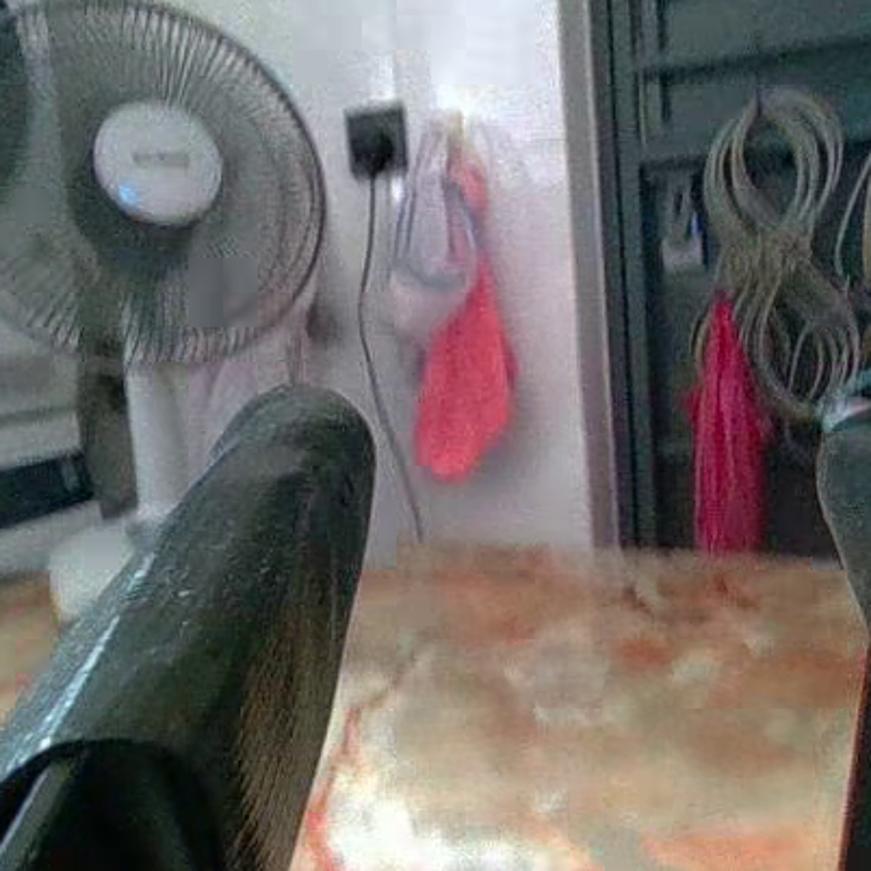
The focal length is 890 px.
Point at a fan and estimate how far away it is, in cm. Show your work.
Position in the image: (118, 180)
Opposite edges: (13, 323), (321, 218)
Apparent span = √((321 − 13)² + (323 − 218)²) = 325 px
Physical span ≈ 28.9 cm
Depth = focal length × physical span / apparent span = 890 × 28.9 / 325 = 79.1 cm
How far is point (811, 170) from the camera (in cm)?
97.2
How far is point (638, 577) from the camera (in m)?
0.822
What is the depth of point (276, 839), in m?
0.068
